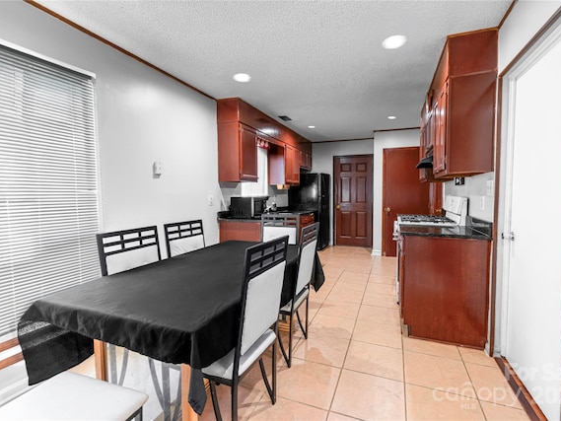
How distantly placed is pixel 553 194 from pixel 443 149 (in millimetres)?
916

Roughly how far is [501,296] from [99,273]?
9.98 feet

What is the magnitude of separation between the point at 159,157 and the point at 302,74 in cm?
163

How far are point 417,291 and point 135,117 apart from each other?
2846 millimetres

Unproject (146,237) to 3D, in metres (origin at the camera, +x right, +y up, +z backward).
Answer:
(-1.03, -0.21, -2.26)

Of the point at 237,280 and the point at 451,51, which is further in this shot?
the point at 451,51

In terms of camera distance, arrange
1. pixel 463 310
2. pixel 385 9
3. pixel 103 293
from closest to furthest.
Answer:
1. pixel 103 293
2. pixel 385 9
3. pixel 463 310

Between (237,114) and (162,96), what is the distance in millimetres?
966

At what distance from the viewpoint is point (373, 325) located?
2605mm

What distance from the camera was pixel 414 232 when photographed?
234 centimetres

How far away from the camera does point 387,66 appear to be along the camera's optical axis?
2.63 meters

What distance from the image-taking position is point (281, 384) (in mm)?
1841

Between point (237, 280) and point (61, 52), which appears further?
point (61, 52)

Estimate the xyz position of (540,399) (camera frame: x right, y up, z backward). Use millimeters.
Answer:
(1421, -1032, -1513)

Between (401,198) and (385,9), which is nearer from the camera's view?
(385,9)

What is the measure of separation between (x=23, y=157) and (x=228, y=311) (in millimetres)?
1688

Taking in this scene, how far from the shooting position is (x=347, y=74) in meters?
2.81

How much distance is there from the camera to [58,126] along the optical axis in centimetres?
206

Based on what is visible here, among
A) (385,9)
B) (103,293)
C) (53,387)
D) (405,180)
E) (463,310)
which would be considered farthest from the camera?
(405,180)

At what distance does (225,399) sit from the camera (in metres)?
1.71

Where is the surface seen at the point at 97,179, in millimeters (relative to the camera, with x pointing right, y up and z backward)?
(-1429, 239, -2299)

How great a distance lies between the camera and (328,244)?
642 centimetres

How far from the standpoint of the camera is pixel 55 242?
6.67 ft
